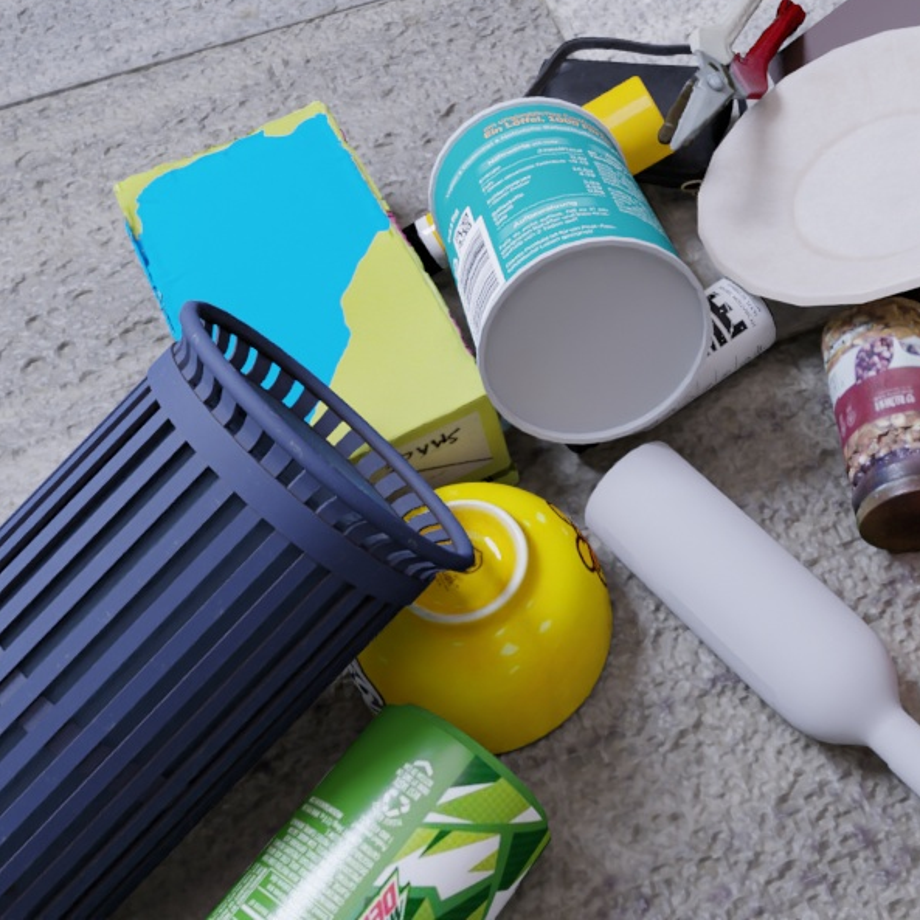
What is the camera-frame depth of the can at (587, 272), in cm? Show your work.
Edges: (521, 97), (622, 438)
Physical size parallel to the image plane ≈ 16.1 cm
Apparent size = √((622 - 521)² + (438 - 97)²) = 356 px
Focal length ≈ 1420 px
Distance = focal length · physical size / apparent size = 1420 · 16.1 / 356 = 64.2 cm
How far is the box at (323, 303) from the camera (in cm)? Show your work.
Edges: (236, 139), (440, 487)
Physical size parallel to the image plane ≈ 19.5 cm
Apparent size = √((440 - 236)² + (487 - 139)²) = 403 px
Distance = focal length · physical size / apparent size = 1420 · 19.5 / 403 = 68.7 cm
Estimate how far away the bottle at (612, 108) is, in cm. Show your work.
Edges: (415, 252), (660, 110)
Physical size parallel to the image plane ≈ 14.5 cm
Apparent size = √((660 - 415)² + (252 - 110)²) = 283 px
Distance = focal length · physical size / apparent size = 1420 · 14.5 / 283 = 72.8 cm
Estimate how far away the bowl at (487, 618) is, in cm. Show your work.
Edges: (557, 507), (452, 724)
Physical size parallel to the image plane ≈ 10.2 cm
Apparent size = √((557 - 452)² + (724 - 507)²) = 241 px
Distance = focal length · physical size / apparent size = 1420 · 10.2 / 241 = 60.1 cm
